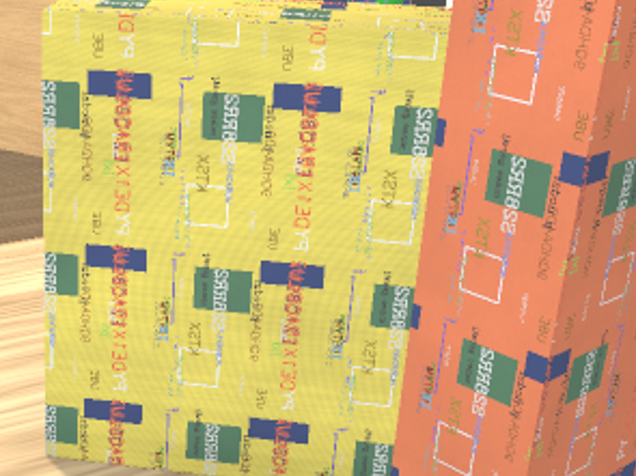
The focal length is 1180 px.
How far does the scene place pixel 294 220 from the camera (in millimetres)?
495

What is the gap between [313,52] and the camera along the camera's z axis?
471 millimetres

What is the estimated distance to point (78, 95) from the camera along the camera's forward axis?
48.1 cm

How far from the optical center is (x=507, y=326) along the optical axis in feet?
1.273

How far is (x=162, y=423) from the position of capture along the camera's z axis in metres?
0.532

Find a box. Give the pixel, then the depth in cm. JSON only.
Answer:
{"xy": [233, 229], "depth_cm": 49.8}

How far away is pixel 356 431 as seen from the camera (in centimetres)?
52.8

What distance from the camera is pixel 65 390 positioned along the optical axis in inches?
20.83

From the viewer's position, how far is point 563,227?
1.204ft
